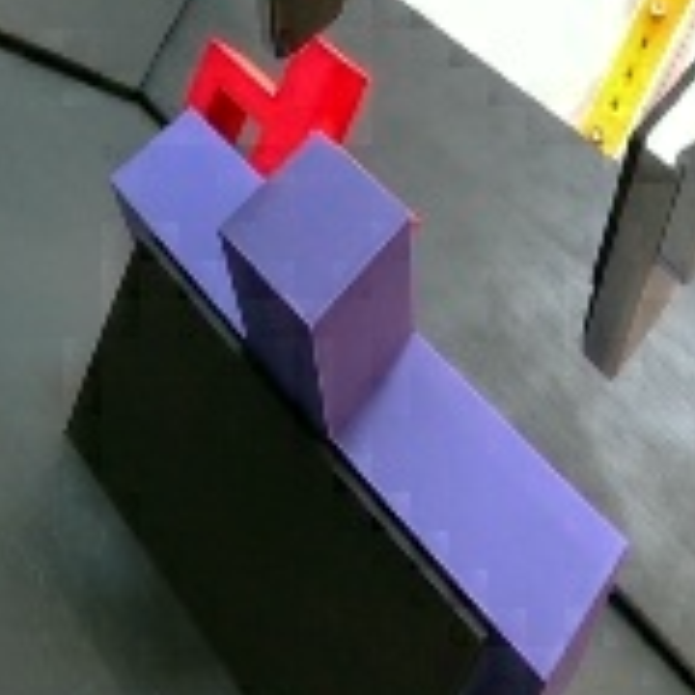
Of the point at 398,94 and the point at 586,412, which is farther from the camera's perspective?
the point at 398,94

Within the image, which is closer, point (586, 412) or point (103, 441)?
point (103, 441)

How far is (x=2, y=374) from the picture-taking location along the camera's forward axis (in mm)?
221

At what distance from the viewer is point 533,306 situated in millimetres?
437

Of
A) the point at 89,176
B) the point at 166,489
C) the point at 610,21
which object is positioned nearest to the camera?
the point at 166,489

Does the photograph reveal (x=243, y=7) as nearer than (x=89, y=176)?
No

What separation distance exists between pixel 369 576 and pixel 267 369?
0.150 ft

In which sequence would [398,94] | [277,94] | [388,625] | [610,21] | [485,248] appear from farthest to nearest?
1. [610,21]
2. [398,94]
3. [485,248]
4. [277,94]
5. [388,625]

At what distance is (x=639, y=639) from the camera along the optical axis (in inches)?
13.80

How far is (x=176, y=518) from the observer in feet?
0.641

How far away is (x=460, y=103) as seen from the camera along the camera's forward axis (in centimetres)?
51.6

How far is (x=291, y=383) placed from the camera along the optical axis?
177mm

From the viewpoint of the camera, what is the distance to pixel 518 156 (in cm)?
48.9

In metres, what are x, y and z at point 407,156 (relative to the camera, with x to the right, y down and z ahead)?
(0.040, -0.095, 0.498)

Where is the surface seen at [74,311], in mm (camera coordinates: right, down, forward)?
(-96, -10, 272)

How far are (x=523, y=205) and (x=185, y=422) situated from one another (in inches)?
12.83

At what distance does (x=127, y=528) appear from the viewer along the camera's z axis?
0.203 m

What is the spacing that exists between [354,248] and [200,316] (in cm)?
5.3

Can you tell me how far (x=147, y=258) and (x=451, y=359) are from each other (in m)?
0.249

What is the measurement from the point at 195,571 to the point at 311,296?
69 millimetres

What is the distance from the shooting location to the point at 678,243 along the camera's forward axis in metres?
0.104

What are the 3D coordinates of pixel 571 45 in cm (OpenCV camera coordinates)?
(17.8, -18.0, 58.3)

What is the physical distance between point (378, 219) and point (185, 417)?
6.8 centimetres
